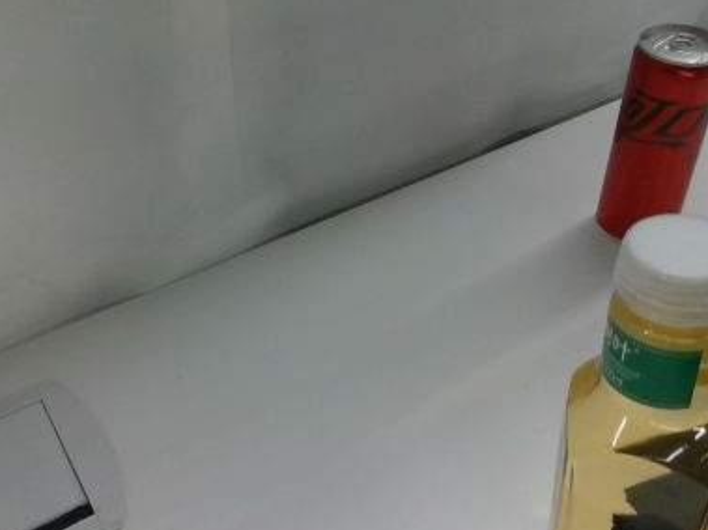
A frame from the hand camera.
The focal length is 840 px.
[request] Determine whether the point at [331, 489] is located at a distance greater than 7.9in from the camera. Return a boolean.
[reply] True
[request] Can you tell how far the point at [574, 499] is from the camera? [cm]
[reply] It's roughly 30.6cm from the lens.
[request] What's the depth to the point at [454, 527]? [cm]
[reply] Approximately 42.3cm.
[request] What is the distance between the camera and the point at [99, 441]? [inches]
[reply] I'd estimate 18.6in.
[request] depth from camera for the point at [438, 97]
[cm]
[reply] Around 64.3cm.
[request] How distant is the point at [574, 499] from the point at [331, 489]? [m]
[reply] Roughly 0.169m in a straight line.
